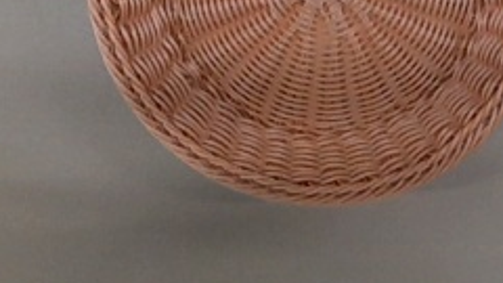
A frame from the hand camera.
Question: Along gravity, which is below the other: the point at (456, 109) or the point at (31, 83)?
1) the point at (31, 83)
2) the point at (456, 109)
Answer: 1)

